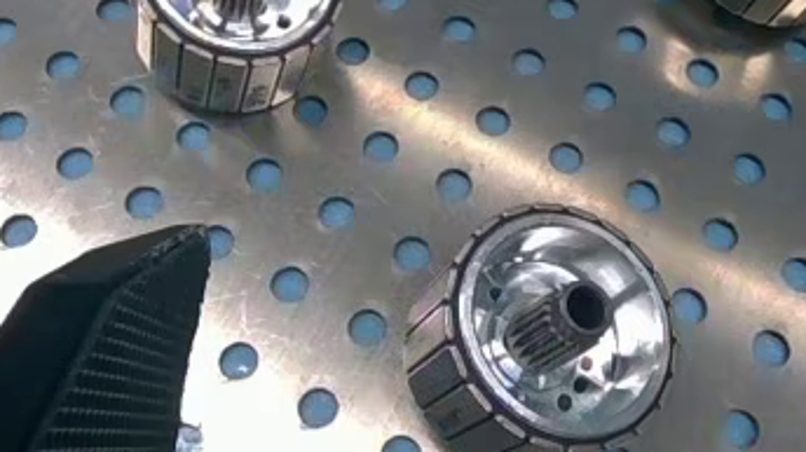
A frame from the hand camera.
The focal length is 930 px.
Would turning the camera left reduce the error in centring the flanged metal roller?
no

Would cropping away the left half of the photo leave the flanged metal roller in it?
yes

